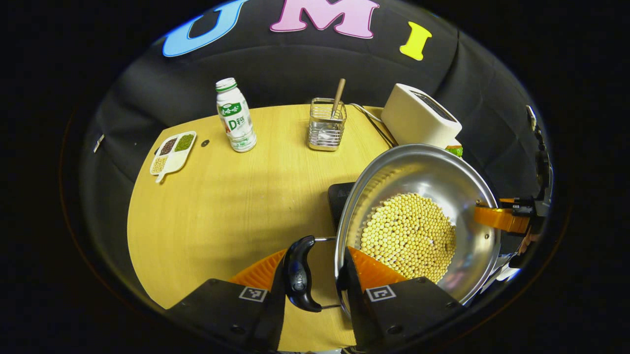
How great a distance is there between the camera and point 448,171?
18.4cm

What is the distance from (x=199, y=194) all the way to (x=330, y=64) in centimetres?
56.3

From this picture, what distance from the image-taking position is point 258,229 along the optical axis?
0.26 metres

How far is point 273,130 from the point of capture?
16.06 inches

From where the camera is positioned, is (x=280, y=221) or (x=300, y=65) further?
(x=300, y=65)

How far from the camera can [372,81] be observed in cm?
43.4

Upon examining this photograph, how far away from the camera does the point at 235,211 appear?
27.4 cm

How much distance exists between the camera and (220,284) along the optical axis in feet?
0.20

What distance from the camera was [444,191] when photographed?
0.20m

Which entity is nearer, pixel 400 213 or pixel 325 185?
pixel 400 213

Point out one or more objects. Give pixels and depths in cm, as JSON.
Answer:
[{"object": "utensil", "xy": [327, 129], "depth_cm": 32.5}, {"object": "milk bottle", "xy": [236, 115], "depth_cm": 26.3}, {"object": "steel pot", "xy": [442, 172], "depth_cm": 19.1}, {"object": "wooden table", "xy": [222, 211], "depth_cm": 27.2}, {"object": "black induction cooktop", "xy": [339, 195], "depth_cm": 24.7}]

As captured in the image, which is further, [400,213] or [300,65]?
[300,65]

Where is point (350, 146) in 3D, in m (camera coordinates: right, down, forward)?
(0.093, -0.096, 0.385)

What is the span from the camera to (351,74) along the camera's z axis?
40.9 cm

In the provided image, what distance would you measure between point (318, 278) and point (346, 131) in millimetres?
407

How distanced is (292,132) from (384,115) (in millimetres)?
302

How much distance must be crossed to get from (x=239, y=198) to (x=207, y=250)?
14.1cm

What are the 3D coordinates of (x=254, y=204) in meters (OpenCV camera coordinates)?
(-0.116, 0.055, 0.287)
